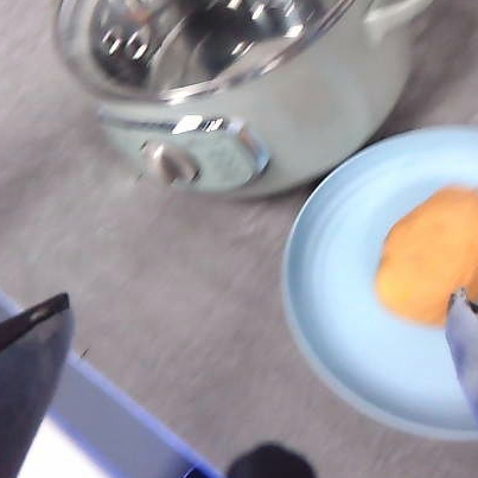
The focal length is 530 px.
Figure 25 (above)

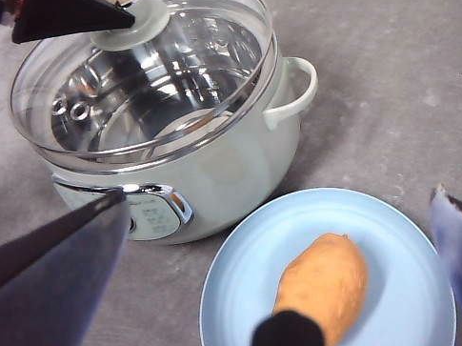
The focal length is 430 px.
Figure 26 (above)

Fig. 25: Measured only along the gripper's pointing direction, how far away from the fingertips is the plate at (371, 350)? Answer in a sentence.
Moving straight along its axis, the tool tip reaches the level of the plate at (371, 350) after 6.4 inches.
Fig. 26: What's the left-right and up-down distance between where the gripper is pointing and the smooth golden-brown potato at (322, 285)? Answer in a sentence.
The alignment correction needed for the smooth golden-brown potato at (322, 285) in the gripper frame is 1.2 inches to the right and 6.1 inches down.
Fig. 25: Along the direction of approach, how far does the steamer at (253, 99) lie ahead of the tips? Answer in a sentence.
The axial distance from the jaws to the steamer at (253, 99) is 7.9 inches.
